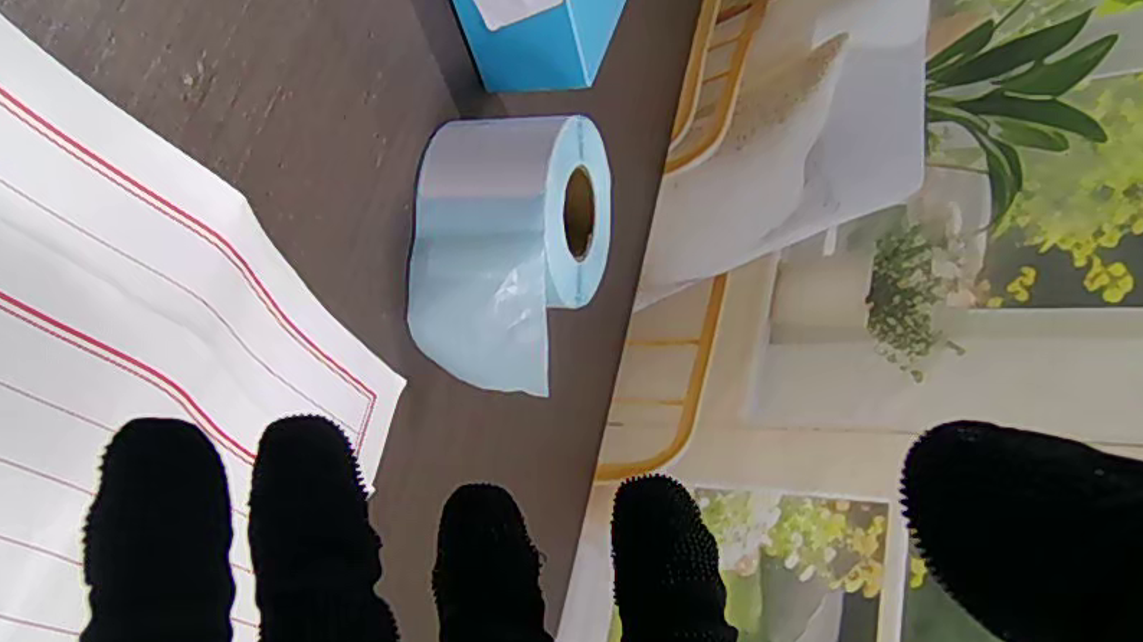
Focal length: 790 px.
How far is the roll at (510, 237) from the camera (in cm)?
35.0
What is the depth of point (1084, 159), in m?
0.51
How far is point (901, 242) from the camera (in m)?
0.54
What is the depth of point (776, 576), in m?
0.50
